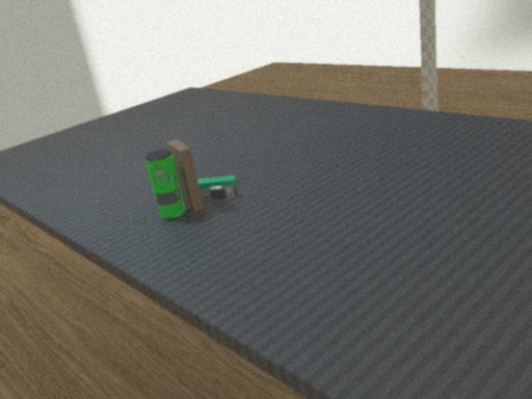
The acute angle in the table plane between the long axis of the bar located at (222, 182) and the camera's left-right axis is 5 deg.
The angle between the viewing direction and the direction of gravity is 65 deg.
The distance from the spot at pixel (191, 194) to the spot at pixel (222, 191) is 7.6 cm.
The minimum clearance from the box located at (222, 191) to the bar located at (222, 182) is 4.8 cm.
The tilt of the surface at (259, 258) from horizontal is 0 deg.
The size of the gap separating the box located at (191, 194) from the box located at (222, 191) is 3.0 cm.
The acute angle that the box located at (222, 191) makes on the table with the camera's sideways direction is 12 deg.
